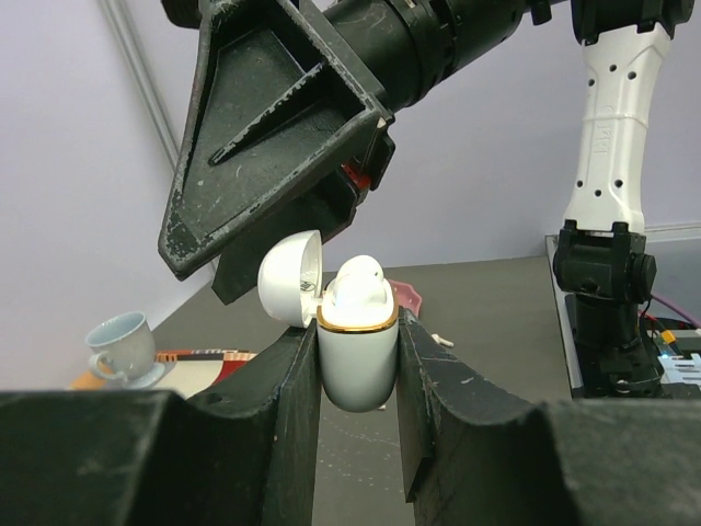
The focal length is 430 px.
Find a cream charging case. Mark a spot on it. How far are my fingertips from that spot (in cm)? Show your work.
Where the fingertips would meet: pixel (358, 319), depth ≈ 14.9 cm
Cream charging case: pixel (356, 312), depth ≈ 11.2 cm
Forward = object depth - fingertip depth = 11.2 - 14.9 = -3.7 cm
Right of the fingertips ≈ -0.1 cm
Down from the fingertips ≈ -0.6 cm
Distance = sqrt(forward^2 + right^2 + down^2) = sqrt((-3.7)^2 + (-0.1)^2 + (-0.6)^2) = 3.7 cm
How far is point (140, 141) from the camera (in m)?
0.854
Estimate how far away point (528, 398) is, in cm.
45.5
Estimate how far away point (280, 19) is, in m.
0.138
